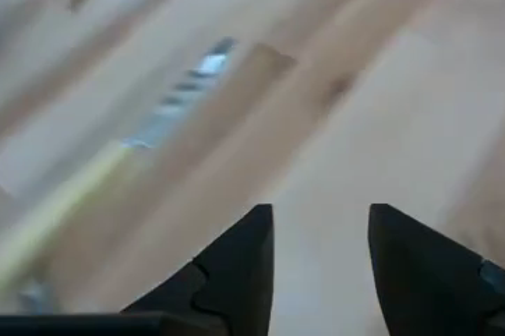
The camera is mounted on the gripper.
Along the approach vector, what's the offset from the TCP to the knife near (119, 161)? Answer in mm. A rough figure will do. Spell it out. One hundred seventy millimetres
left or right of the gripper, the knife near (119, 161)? Left
